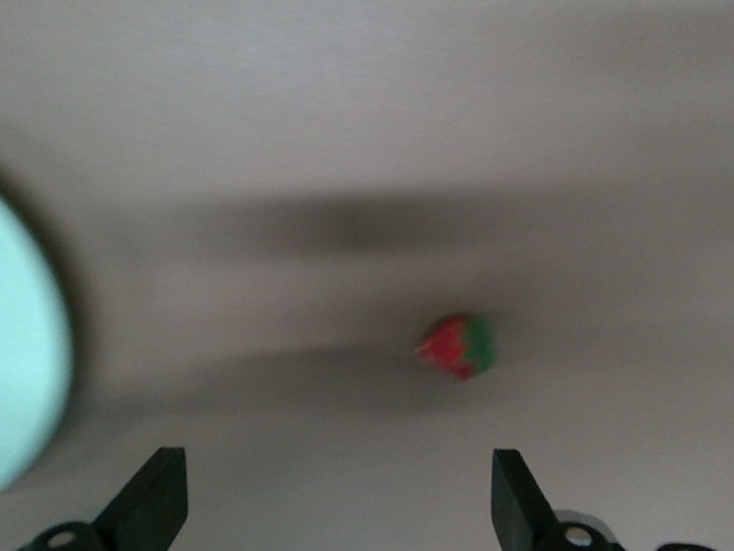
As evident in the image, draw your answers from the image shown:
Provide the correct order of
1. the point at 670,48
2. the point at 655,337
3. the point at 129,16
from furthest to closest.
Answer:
the point at 655,337
the point at 670,48
the point at 129,16

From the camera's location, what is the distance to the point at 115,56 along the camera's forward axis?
22.2 cm

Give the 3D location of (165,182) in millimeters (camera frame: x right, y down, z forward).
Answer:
(-93, -43, 238)

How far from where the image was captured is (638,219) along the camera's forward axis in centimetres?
26.1

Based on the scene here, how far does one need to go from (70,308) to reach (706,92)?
325mm

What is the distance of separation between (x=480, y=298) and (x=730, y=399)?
165 mm

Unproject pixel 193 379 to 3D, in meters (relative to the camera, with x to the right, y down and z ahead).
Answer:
(-0.088, 0.053, 0.265)

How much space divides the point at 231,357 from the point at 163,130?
0.114 meters

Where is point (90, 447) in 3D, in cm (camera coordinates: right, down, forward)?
(-14.4, 8.9, 27.1)

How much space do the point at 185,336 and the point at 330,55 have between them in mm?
151

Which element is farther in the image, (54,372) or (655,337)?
(655,337)

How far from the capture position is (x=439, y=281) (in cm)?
26.1

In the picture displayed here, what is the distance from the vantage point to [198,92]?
22.8 cm

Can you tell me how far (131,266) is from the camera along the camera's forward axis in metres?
0.247

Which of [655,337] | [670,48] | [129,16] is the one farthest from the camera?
[655,337]

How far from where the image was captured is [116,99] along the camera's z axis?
0.226 m

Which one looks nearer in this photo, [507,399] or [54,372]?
[54,372]

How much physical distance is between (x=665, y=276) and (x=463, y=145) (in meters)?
0.131

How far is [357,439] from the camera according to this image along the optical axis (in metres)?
0.283

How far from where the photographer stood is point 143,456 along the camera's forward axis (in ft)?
0.903

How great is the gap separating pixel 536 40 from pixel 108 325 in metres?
0.244

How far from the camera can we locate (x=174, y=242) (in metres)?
0.245

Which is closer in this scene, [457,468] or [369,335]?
[369,335]
